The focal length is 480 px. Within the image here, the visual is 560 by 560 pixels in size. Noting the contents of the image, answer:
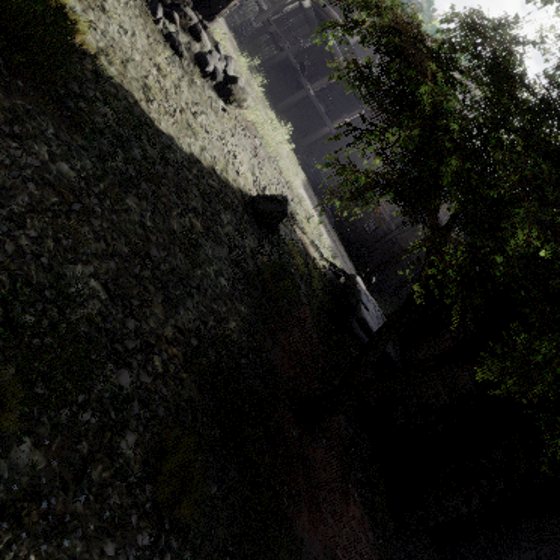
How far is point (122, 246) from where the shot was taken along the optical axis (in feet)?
23.4

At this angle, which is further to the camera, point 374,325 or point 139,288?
point 374,325

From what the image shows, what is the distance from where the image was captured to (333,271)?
18.6 meters

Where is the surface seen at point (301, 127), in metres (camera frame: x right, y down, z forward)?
(1.28, -9.25, 27.84)

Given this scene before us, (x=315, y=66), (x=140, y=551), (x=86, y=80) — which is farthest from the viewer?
(x=315, y=66)

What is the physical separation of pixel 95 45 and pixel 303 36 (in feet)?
96.9

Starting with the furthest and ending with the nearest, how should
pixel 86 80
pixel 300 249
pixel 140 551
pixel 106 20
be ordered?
pixel 300 249, pixel 106 20, pixel 86 80, pixel 140 551

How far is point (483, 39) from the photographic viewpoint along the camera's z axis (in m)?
8.93

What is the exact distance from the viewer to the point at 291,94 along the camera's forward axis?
1075 inches

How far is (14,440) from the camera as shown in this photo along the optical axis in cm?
445

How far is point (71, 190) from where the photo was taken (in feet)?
21.7

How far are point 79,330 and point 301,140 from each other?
22.2 metres

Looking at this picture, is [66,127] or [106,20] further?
[106,20]

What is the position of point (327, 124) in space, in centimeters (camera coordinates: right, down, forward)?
(256, -861, 2548)

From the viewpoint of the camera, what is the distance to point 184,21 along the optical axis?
1328 centimetres

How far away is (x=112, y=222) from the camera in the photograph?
7.15 meters

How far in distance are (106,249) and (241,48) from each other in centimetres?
1968

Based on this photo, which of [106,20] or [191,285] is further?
[106,20]

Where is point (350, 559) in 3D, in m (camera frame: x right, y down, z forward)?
(1.24, 4.98, 9.58)

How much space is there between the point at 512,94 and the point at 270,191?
873cm

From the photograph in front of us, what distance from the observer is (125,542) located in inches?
202

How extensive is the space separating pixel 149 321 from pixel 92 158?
2765 mm

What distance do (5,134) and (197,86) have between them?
28.1ft
